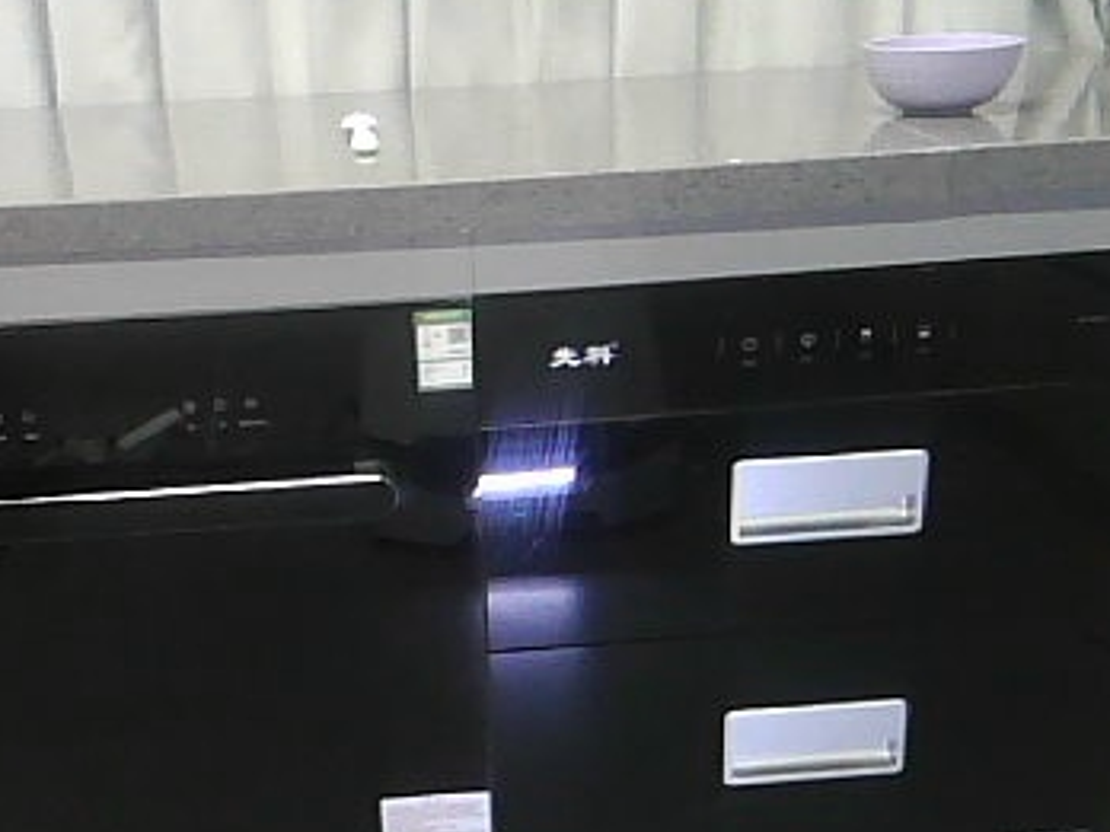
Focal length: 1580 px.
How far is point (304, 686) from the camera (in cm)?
136.0
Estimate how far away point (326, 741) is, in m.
1.383
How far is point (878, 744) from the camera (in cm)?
143.3
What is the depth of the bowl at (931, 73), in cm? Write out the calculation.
Real span: about 11.5 cm
Opposite edges: (869, 73), (1012, 73)
Span in the image = 1012 - 869 = 143 px
Distance from the camera = focal length * real span / span in the image = 1580 * 11.5 / 143 = 127.1 cm
